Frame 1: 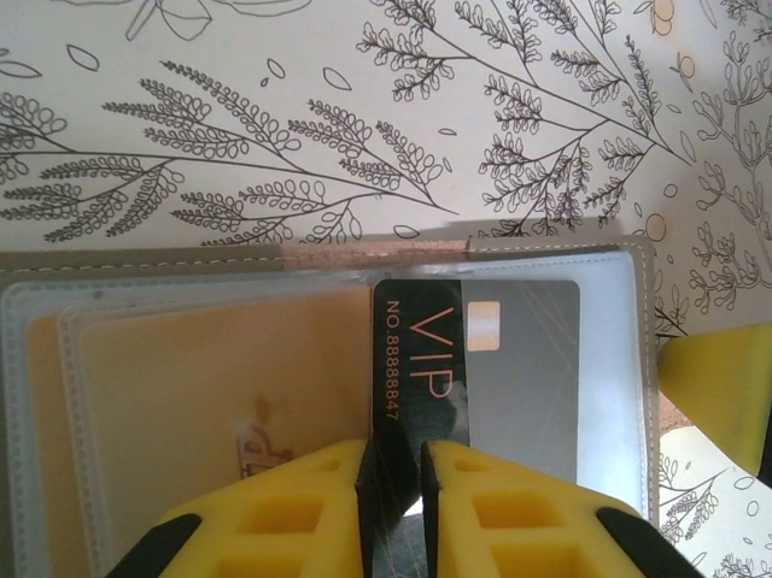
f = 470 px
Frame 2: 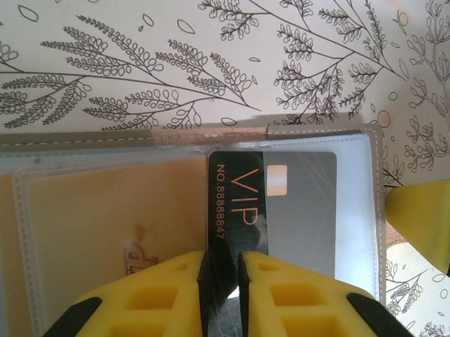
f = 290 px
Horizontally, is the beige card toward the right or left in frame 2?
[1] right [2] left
[2]
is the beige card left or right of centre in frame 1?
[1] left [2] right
[1]
